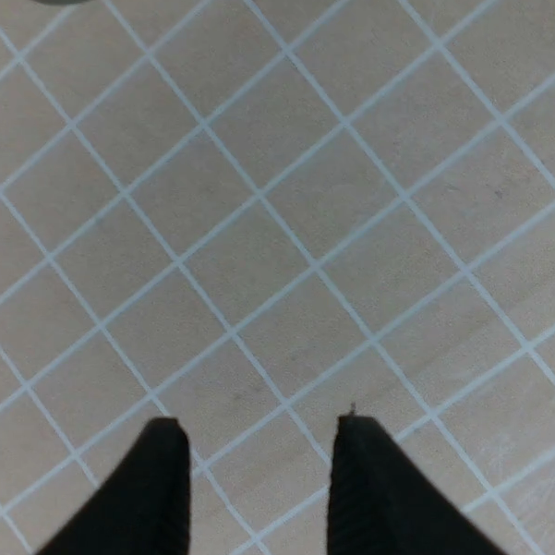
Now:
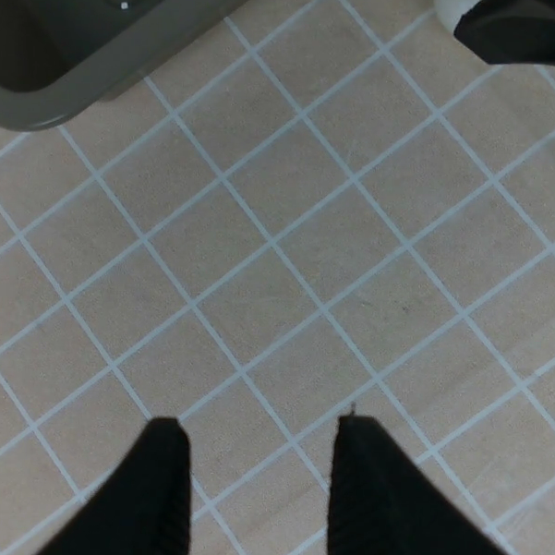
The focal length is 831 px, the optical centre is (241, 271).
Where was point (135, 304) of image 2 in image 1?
[198, 195]
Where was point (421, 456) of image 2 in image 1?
[512, 356]
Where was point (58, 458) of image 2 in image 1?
[127, 358]
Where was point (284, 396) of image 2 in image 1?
[362, 291]
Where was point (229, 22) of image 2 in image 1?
out of view
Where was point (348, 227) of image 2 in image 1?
[432, 102]
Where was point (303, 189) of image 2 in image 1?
[380, 60]
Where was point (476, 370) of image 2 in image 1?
out of view
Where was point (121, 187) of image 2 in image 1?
[177, 67]
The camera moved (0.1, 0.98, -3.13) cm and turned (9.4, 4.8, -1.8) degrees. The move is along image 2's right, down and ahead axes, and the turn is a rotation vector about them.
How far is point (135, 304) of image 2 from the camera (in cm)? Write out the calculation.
Same point in image 1: (198, 195)
Lens distortion: small
Corrected for the turn = (198, 195) rotated by (-9.4, -4.8, 1.8) degrees = (128, 329)
Parallax in y = 329 − 304 = 25 px
Pixels from centre = 329 − 271 = 58 px
Depth = (focal length × move down − pixels from centre × move ahead) / parallax = (831 × 0.98 − 58 × (-3.13)) / 25 = (814.38 − (-181.54)) / 25 = 995.92 / 25 = 39.8 cm
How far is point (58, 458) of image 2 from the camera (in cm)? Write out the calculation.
Same point in image 1: (127, 358)
Lens distortion: small
Corrected for the turn = (127, 358) rotated by (-9.4, -4.8, 1.8) degrees = (45, 497)
Parallax in y = 497 − 458 = 39 px
Pixels from centre = 497 − 271 = 226 px
Depth = (focal length × move down − pixels from centre × move ahead) / parallax = (831 × 0.98 − 226 × (-3.13)) / 39 = (814.38 − (-707.38)) / 39 = 1521.76 / 39 = 39.0 cm
